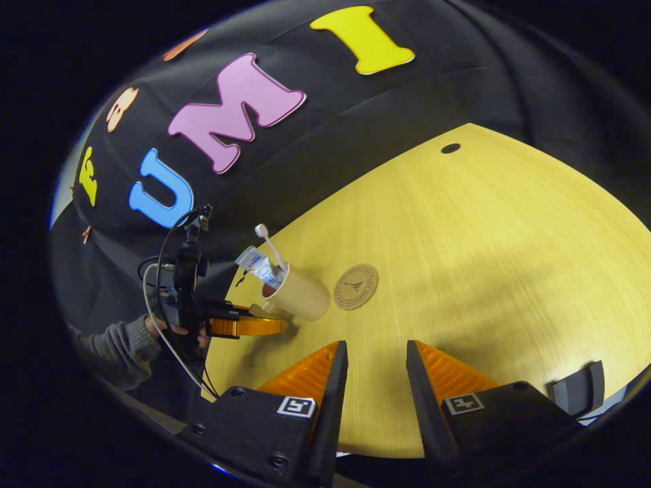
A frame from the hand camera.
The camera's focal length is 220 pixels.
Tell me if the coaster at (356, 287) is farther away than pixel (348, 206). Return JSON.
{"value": false}

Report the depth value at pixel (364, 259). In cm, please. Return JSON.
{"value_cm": 38.4}

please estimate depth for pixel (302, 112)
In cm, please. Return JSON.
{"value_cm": 49.1}

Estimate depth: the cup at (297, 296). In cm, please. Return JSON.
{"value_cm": 32.9}

